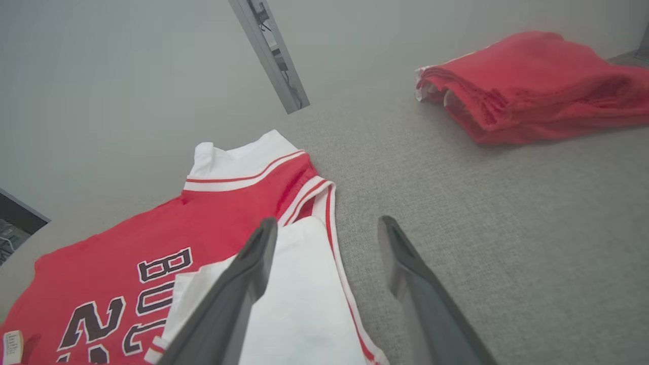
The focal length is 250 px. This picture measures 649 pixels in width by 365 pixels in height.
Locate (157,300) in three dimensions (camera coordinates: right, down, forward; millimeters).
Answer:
(-142, 102, 208)

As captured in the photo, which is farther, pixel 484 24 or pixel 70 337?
pixel 484 24

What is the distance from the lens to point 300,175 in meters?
0.243

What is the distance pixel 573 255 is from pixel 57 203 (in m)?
1.266

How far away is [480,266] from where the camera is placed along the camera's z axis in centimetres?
14.1

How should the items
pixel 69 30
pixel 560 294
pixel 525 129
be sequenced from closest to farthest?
pixel 560 294 → pixel 525 129 → pixel 69 30

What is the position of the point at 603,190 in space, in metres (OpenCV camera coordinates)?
(0.165, 0.006, 0.141)

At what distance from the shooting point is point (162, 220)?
295 millimetres

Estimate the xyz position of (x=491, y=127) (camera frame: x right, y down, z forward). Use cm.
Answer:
(11.7, -3.7, 17.3)

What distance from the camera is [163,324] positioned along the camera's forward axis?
0.190 m

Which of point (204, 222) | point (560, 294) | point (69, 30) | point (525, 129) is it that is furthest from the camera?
point (69, 30)

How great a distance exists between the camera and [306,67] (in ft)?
2.138

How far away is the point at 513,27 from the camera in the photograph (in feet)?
1.966

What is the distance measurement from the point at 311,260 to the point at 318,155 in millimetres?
131

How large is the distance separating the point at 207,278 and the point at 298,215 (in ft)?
0.278

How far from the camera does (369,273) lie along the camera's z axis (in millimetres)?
161

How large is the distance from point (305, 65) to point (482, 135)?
1.807 feet

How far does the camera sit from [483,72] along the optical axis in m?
0.197

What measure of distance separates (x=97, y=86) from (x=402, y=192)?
2.644ft

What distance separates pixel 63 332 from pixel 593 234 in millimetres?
428

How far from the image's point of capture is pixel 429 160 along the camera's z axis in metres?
0.212

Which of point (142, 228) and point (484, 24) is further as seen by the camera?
point (484, 24)

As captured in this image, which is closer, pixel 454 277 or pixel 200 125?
pixel 454 277
